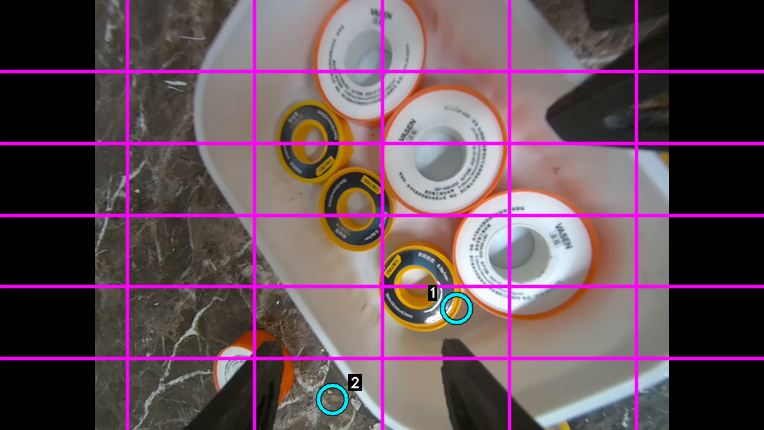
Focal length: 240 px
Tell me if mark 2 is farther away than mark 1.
Yes
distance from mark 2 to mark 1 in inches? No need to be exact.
6 inches
